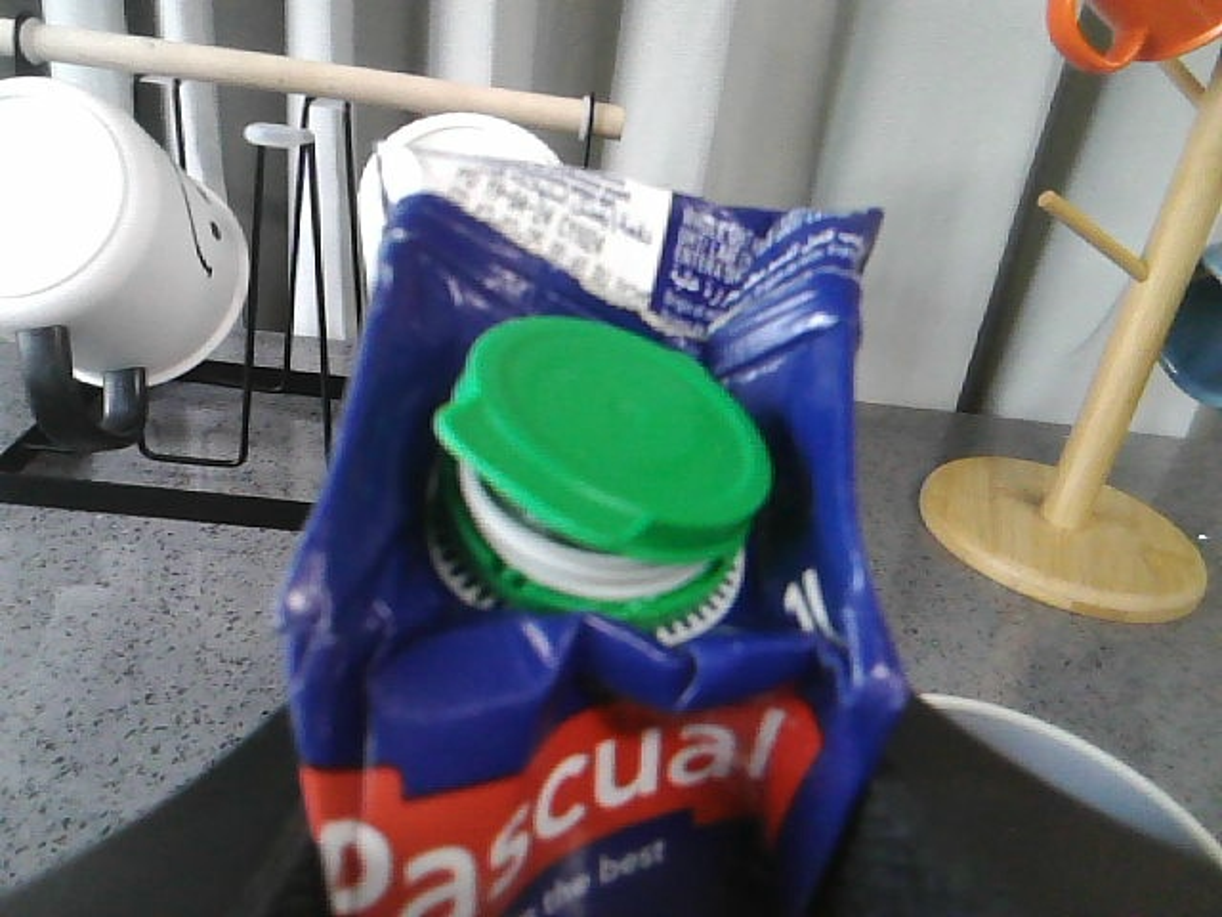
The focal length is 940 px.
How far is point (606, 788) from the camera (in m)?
0.083
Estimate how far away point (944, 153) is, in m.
0.520
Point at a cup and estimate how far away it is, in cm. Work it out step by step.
Location: (121, 253)
Edges: (124, 111), (124, 369)
Apparent size = 369 - 111 = 258 px
True size ≈ 8.7 cm
Depth = focal length · true size / apparent size = 940 · 8.7 / 258 = 31.7 cm
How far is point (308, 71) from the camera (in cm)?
36.4
